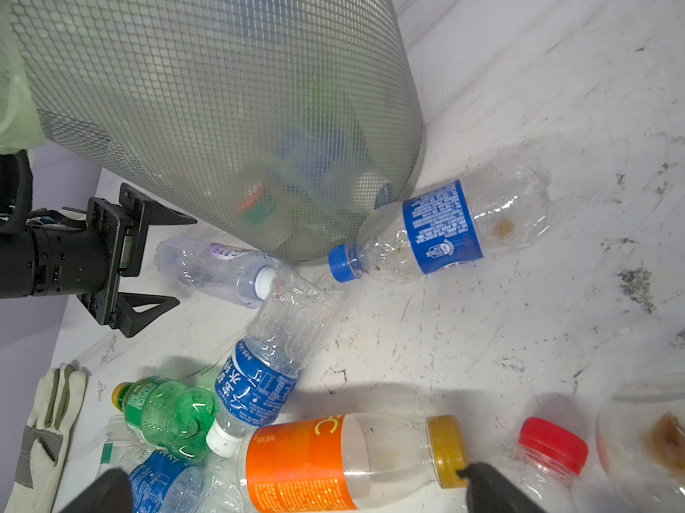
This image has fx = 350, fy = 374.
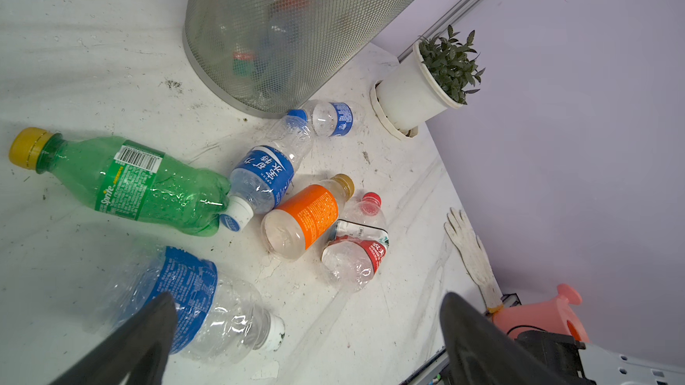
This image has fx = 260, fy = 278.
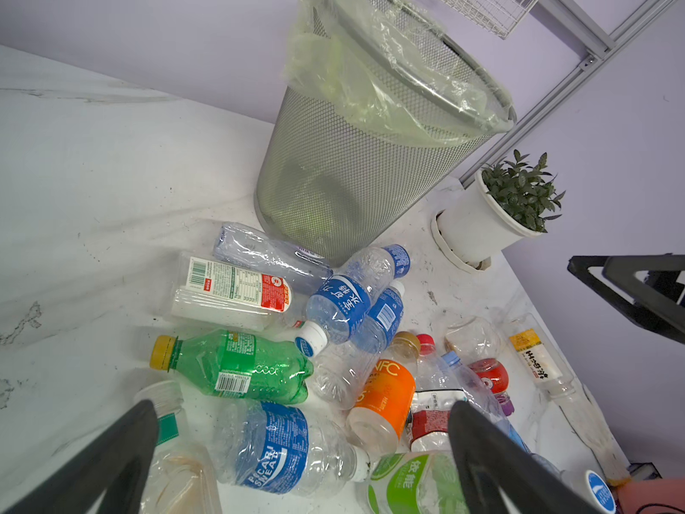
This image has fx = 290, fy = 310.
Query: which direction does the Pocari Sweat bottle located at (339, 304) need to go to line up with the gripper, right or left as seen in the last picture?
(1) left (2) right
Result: 1
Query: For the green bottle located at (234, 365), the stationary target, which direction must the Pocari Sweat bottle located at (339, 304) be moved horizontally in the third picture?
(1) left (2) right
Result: 1
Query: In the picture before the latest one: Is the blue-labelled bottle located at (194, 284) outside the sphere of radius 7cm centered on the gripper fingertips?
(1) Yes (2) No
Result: 1
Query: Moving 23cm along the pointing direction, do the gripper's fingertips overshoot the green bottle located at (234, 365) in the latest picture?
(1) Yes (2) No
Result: 1
